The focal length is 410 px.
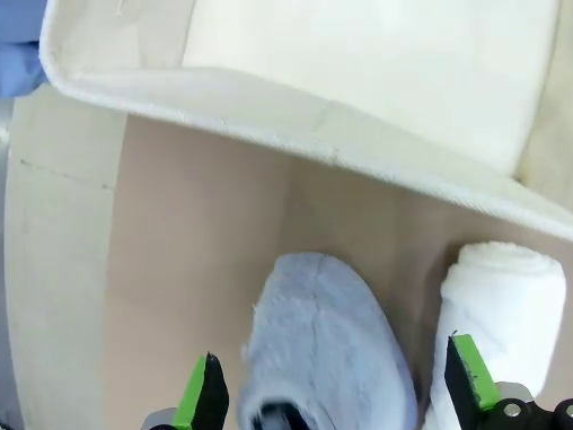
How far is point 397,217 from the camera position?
28.4 cm

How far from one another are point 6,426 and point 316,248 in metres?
2.535

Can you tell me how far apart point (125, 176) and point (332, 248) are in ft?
0.566

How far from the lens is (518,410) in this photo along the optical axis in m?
0.085

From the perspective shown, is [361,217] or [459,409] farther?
[361,217]

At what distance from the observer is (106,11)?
0.187m

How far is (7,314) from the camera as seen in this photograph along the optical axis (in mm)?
1530

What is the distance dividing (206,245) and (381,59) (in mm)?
188

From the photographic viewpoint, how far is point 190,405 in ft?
0.357

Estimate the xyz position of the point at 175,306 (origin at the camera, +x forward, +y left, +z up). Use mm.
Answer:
(331, 94, -76)

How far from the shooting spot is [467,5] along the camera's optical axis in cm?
23.8

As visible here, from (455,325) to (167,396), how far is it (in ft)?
0.902

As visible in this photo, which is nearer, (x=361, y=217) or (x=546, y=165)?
(x=546, y=165)

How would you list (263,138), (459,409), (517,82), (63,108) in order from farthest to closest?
1. (63,108)
2. (517,82)
3. (263,138)
4. (459,409)

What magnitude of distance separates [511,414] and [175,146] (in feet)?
0.907

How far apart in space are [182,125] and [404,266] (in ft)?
0.640

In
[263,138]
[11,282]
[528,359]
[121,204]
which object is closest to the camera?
[263,138]

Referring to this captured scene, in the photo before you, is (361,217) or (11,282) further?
(11,282)

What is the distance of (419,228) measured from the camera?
0.284 m

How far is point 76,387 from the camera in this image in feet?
5.044

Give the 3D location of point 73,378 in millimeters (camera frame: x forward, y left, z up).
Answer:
(1527, 939, -704)

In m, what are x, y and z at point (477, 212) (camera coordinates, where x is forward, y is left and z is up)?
(0.274, -0.138, 0.003)

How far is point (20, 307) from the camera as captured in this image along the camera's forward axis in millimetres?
1498
